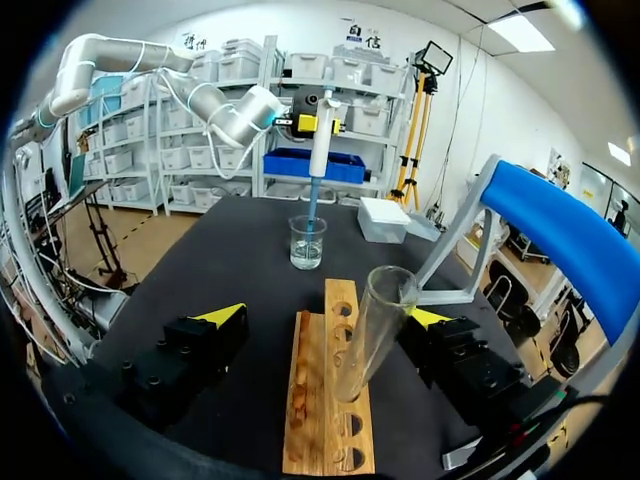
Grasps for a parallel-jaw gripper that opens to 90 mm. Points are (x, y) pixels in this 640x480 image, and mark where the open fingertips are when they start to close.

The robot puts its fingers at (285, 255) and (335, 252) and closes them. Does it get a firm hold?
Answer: No

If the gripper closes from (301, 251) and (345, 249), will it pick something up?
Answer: No

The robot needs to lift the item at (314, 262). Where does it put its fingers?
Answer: [[285, 240], [327, 249]]

